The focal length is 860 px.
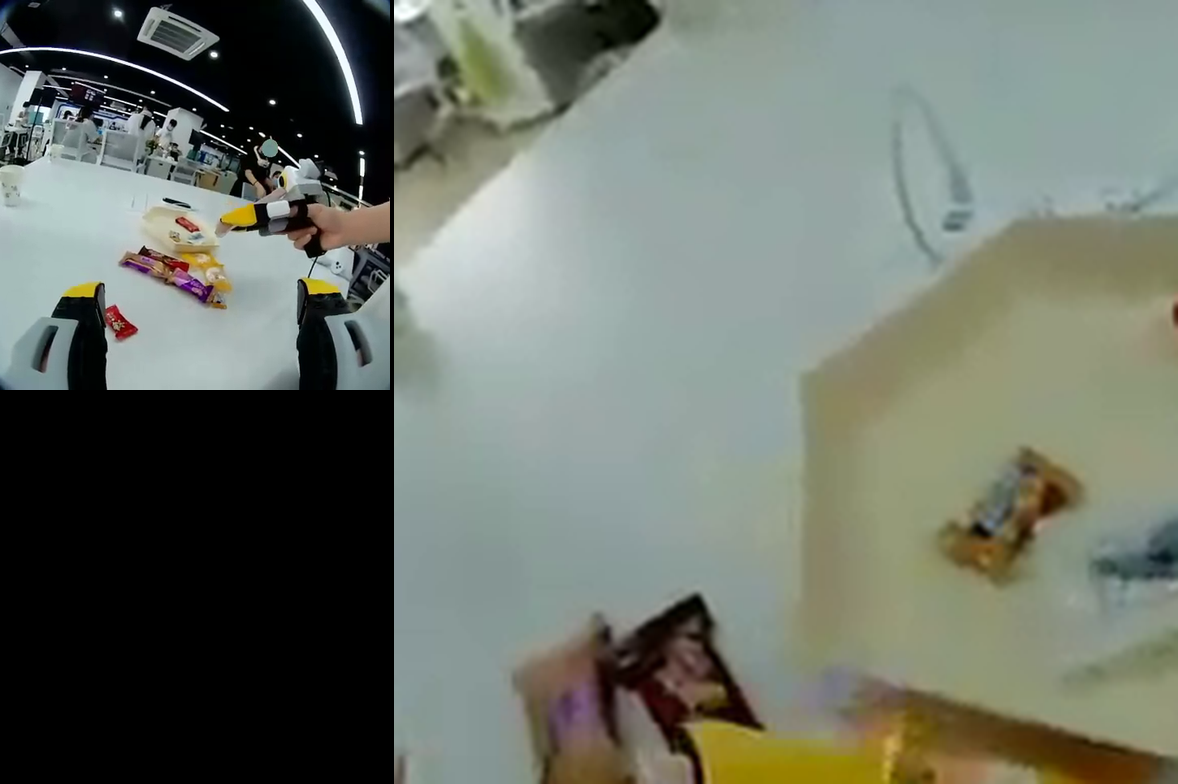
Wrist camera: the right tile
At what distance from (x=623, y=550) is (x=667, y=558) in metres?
0.022

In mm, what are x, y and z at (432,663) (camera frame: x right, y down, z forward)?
(-133, 110, 306)

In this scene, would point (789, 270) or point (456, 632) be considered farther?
point (789, 270)

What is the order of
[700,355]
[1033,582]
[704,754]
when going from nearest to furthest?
[704,754], [1033,582], [700,355]

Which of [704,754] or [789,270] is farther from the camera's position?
[789,270]

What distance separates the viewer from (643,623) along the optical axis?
29.2cm

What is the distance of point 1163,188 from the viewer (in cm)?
36.4

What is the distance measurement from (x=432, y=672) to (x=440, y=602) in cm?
3.8

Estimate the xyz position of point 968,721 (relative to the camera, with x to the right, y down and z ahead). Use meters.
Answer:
(0.053, 0.086, 0.215)

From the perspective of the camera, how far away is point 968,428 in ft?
0.984

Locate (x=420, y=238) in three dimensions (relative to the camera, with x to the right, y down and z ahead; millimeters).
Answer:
(-1464, -628, 3207)

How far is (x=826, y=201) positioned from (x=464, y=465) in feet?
0.797

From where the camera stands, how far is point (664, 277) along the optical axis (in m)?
0.479

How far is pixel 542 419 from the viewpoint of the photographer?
0.413 metres

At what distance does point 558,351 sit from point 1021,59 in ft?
1.145

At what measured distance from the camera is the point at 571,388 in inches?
16.85

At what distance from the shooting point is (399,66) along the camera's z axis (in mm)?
3935

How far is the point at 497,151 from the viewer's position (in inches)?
145.54

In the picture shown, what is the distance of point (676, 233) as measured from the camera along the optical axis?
0.518m

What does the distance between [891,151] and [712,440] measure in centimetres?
22.8

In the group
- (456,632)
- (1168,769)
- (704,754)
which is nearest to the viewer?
(704,754)

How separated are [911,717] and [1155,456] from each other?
0.366ft

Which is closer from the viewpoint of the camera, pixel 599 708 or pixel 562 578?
pixel 599 708
